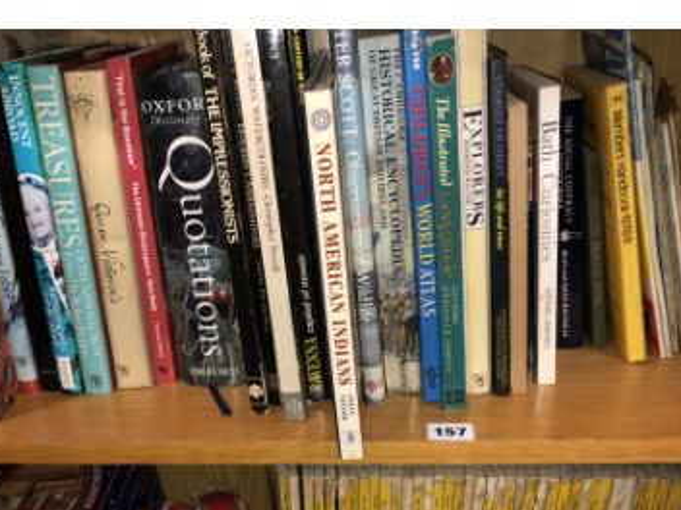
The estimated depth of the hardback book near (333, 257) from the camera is 842 mm.
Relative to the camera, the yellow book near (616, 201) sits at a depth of 923 mm.
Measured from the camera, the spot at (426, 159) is 865 mm away.
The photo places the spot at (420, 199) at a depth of 879 mm.
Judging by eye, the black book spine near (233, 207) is 885 mm from the camera.
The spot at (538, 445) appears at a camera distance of 903 mm.
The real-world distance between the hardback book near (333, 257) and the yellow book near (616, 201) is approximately 238 mm.
